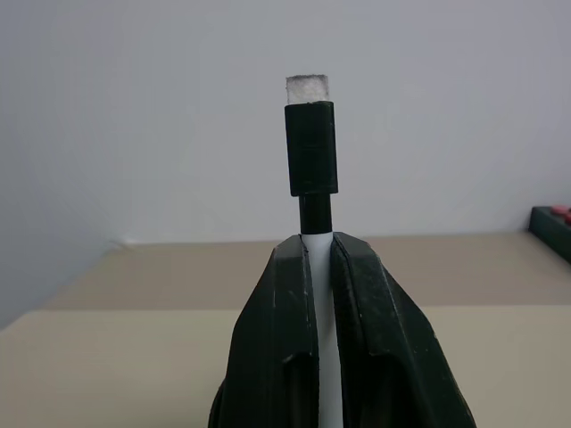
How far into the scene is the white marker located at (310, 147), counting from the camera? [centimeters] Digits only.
8.9
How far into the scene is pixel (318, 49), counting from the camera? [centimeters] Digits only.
46.3
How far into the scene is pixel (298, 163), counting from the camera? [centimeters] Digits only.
9.1
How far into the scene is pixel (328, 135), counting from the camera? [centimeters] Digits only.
9.0
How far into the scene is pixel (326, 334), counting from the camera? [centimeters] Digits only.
8.9
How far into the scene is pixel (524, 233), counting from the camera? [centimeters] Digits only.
53.7
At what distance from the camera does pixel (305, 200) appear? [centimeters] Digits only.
9.1
